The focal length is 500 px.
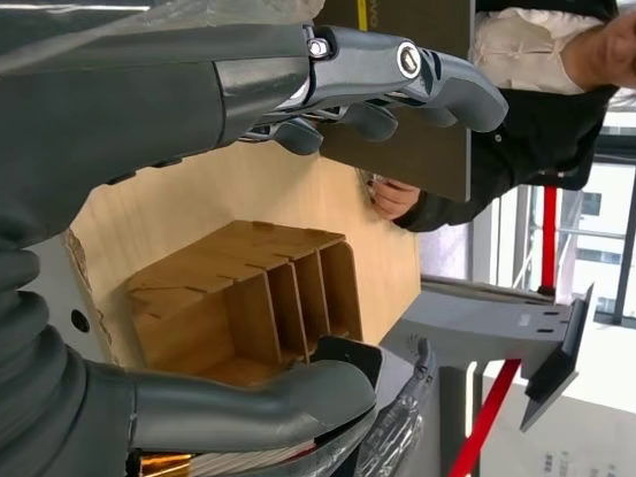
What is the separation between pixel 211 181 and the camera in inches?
17.82

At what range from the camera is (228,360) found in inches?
17.53

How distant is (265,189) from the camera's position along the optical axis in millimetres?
509

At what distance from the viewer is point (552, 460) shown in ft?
7.419

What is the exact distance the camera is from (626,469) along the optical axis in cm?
209.0

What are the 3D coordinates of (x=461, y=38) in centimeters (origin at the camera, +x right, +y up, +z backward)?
(10.6, 14.7, -35.5)

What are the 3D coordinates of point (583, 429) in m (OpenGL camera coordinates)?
(1.227, -0.885, -2.143)

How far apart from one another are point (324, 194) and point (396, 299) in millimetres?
269

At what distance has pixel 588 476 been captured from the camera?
86.23 inches

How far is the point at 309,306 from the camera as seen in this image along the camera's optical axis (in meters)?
0.426

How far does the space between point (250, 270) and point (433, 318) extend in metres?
1.102

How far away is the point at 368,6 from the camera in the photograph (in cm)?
42.8

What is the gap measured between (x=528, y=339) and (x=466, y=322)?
0.179 meters

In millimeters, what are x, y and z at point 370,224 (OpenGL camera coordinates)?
(76, 19, -691)

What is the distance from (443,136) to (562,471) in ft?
8.082

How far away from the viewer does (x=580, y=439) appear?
2.164 metres
